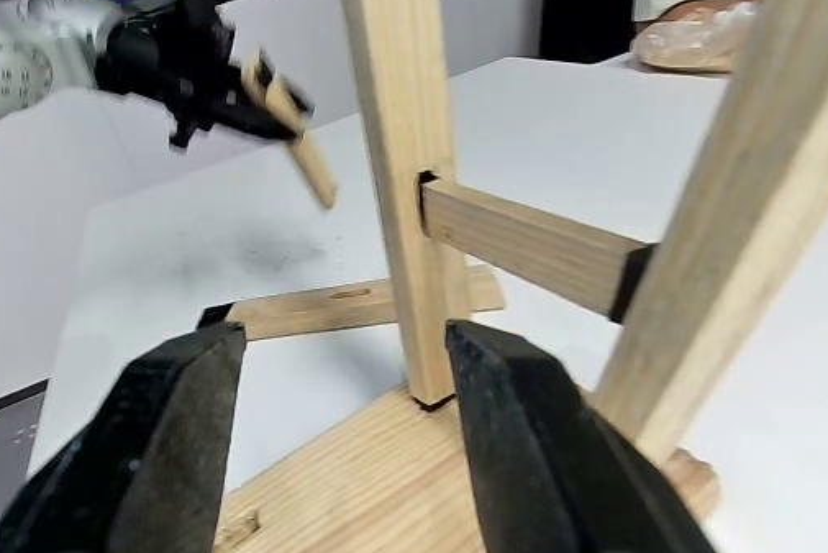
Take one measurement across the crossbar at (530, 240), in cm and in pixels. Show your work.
Physical size ~ 2.4 cm
Edge pixels: (520, 276), (540, 208)
Size in pixels = sqrt((540 - 520)**2 + (276 - 208)**2) = 71 px
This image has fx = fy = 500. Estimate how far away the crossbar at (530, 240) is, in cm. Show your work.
Depth = focal length * physical size / size in pixels = 500 * 2.4 / 71 = 16.9 cm
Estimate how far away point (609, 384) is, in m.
0.15
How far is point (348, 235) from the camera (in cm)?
47.4
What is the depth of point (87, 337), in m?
0.45
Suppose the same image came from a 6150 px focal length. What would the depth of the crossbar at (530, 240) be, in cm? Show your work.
Depth = focal length * physical size / size in pixels = 6150 * 2.4 / 71 = 207.9 cm
